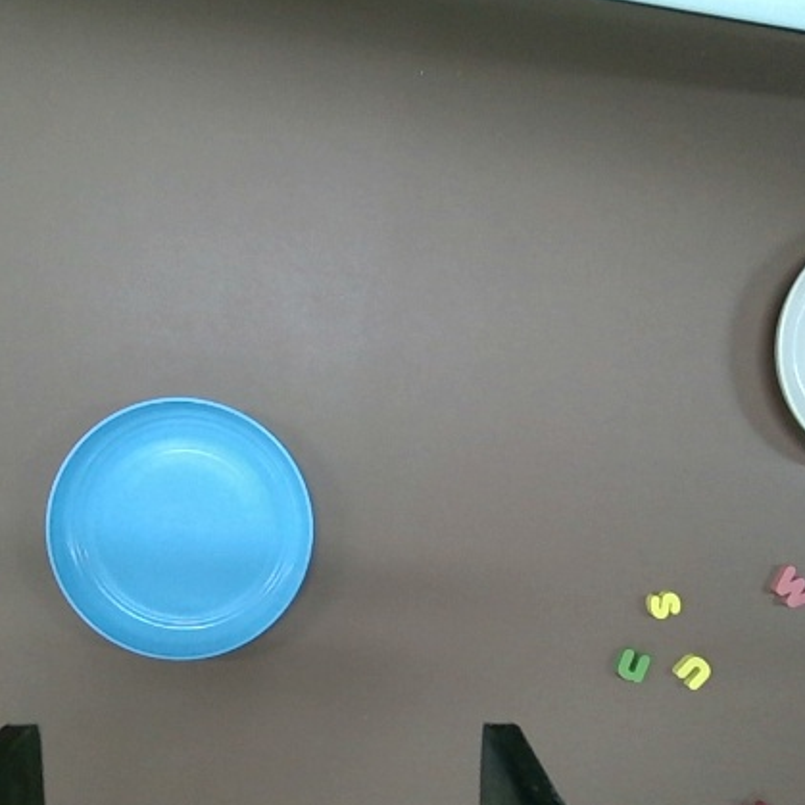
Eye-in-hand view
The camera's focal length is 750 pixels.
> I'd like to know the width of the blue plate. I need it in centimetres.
19.7 cm, roughly.
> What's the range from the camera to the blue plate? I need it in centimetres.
Looks like 57.3 cm.
